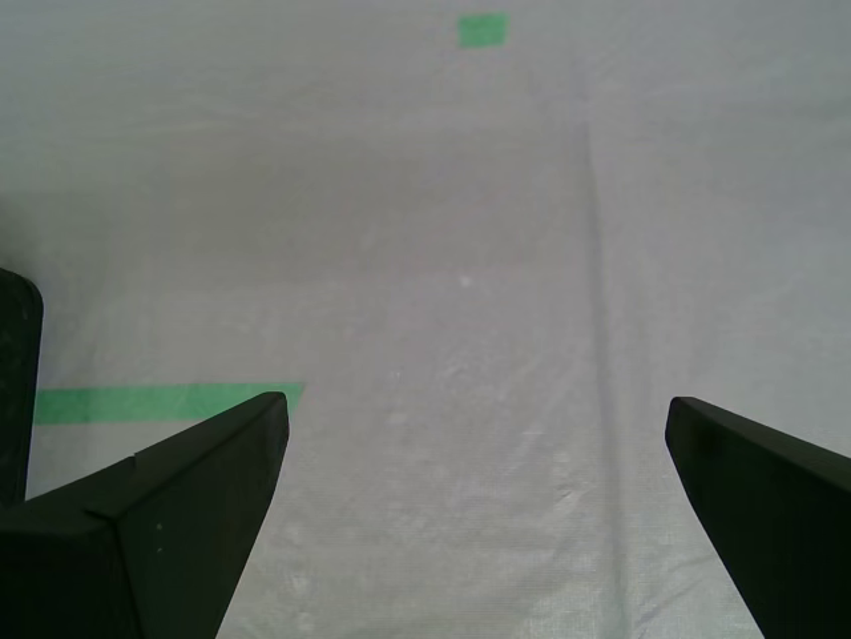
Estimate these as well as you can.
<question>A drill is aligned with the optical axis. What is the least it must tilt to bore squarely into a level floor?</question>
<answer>9 deg</answer>
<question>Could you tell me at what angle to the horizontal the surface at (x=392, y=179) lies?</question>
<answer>0 deg</answer>
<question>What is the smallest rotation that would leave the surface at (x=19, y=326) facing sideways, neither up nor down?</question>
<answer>3 deg</answer>
